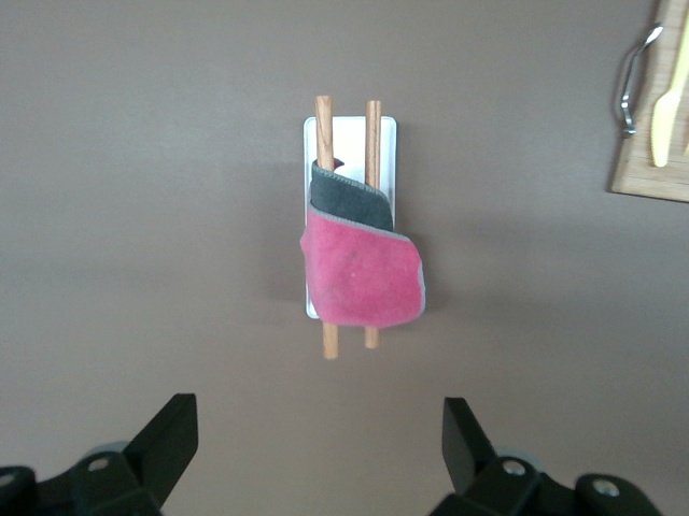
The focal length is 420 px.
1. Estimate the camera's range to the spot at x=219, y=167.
0.502 m
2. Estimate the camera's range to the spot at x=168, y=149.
0.500 m
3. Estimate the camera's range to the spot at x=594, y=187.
0.486 m
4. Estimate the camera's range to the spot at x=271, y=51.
0.474 m
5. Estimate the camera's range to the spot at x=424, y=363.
0.536 m
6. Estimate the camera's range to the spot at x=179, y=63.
0.481 m
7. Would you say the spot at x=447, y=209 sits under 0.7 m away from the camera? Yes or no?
Yes
